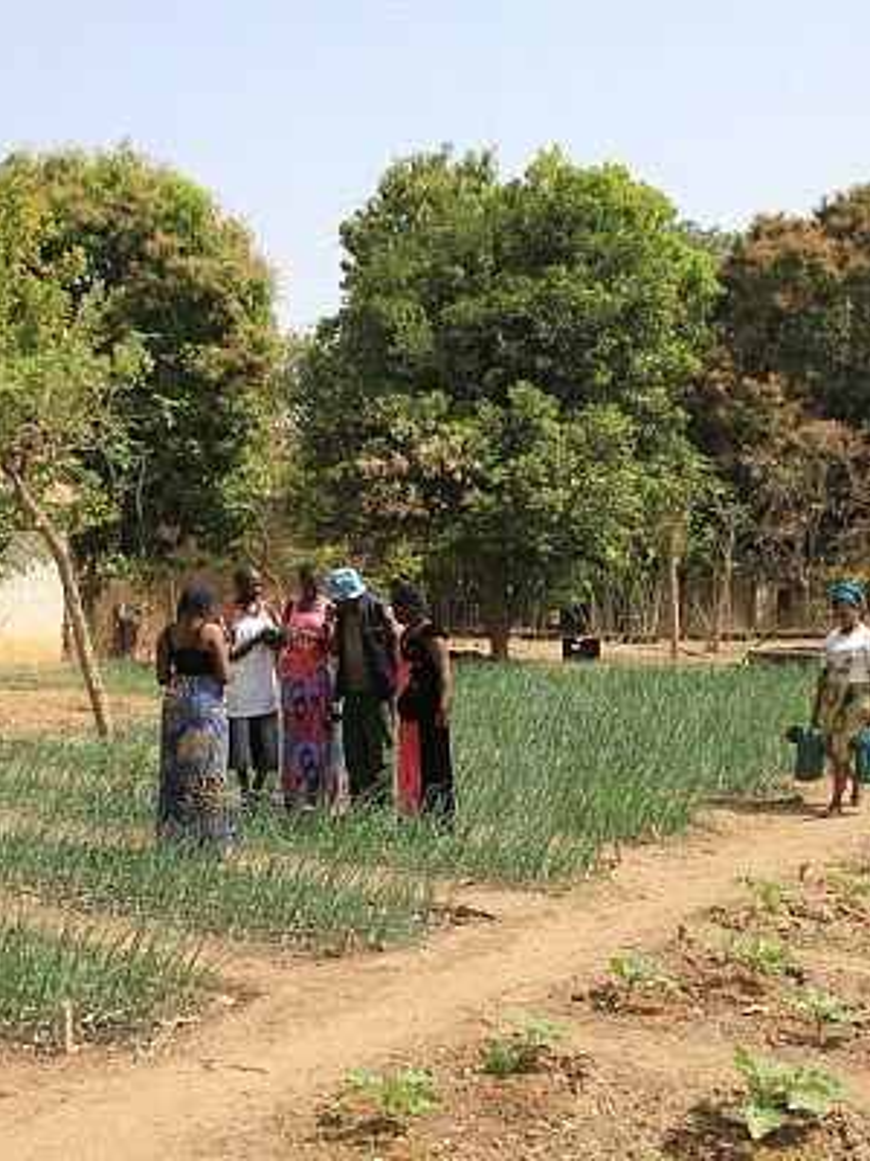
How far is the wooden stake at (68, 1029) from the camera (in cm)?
541.0
